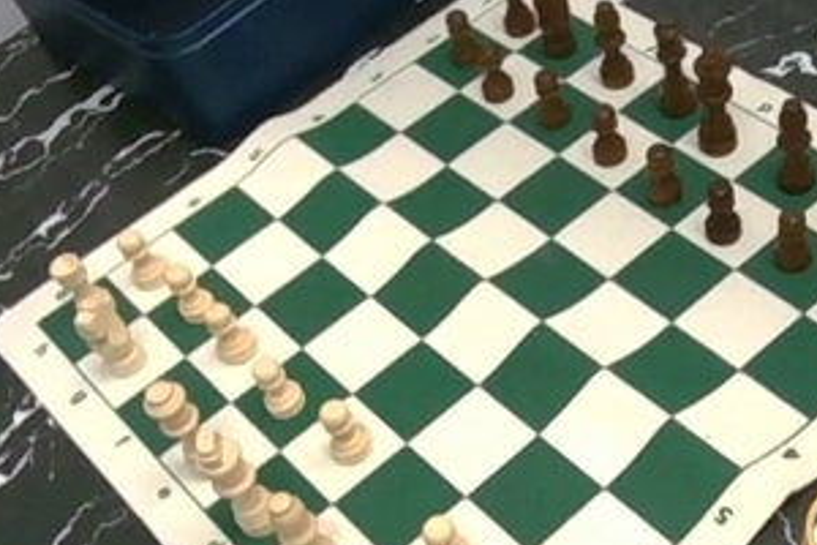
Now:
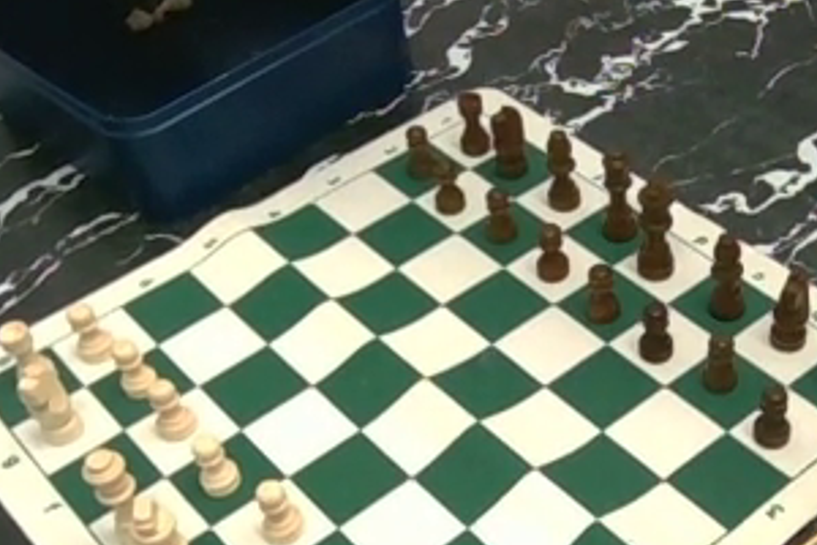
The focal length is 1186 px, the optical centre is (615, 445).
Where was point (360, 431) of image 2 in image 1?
[422, 341]
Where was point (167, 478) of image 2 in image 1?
[232, 403]
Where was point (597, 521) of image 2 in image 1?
[672, 419]
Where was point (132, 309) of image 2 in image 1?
[182, 230]
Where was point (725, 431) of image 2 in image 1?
[801, 313]
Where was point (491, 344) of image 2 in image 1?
[550, 238]
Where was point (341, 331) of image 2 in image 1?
[395, 236]
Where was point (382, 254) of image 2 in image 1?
[431, 151]
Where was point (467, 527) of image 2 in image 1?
[537, 433]
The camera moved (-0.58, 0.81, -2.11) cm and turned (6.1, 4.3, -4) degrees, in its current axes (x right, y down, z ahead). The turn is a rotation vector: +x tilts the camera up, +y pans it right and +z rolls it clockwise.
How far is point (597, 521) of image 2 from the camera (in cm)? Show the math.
Same point in image 1: (672, 419)
Lens distortion: small
Corrected for the turn = (672, 419) rotated by (-6.1, -4.3, 4) degrees = (580, 546)
Disparity in y = 546 - 521 = 25 px
Pixels from centre = 546 - 445 = 101 px
Depth = (focal length × move down - pixels from centre × move ahead) / disparity = (1186 × 0.81 - 101 × (-2.11)) / 25 = (960.66 - (-213.11)) / 25 = 1173.77 / 25 = 47.0 cm
